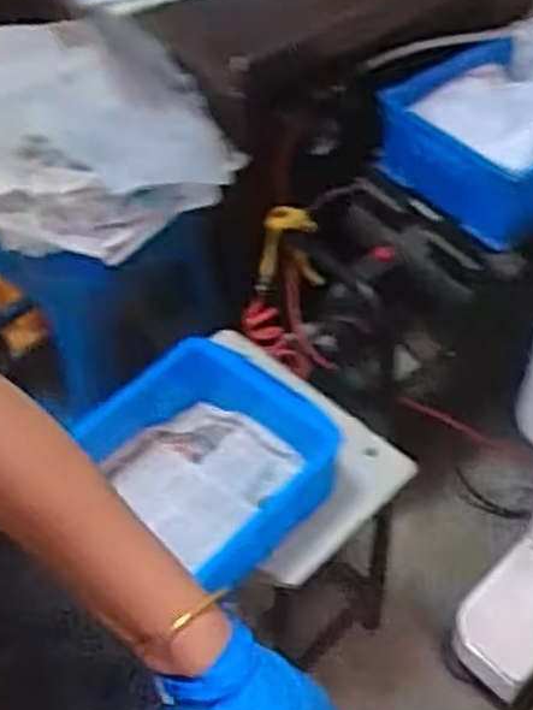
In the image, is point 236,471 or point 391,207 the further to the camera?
point 391,207

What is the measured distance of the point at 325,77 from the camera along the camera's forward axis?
4.149 ft

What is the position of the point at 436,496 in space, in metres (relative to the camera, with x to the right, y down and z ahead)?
(0.268, 0.224, 1.492)

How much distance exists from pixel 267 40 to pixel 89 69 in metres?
0.264

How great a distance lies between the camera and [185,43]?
1.190 metres

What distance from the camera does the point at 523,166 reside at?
1.233 metres

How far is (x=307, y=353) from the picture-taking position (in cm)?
136.5

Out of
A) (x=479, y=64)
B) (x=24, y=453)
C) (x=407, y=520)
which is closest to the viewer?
(x=24, y=453)

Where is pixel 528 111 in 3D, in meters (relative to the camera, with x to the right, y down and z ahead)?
(0.365, -0.339, 1.320)

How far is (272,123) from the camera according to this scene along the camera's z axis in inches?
52.65

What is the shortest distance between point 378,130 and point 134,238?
36.5 centimetres

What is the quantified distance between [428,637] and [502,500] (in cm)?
28.6

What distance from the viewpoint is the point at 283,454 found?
1128 mm

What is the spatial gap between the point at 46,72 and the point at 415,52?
50.4 centimetres

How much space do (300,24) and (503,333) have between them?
0.522 meters

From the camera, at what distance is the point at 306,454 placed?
3.648ft

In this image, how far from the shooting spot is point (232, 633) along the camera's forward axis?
1.619ft

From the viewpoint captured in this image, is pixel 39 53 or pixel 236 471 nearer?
pixel 236 471

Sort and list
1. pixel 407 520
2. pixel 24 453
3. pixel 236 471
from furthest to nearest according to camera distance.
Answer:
pixel 407 520, pixel 236 471, pixel 24 453

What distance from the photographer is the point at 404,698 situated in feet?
4.507

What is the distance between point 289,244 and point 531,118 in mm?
371

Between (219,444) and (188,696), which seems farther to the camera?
(219,444)

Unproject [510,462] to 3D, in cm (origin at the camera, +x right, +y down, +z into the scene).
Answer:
(41.8, 18.4, 160.8)
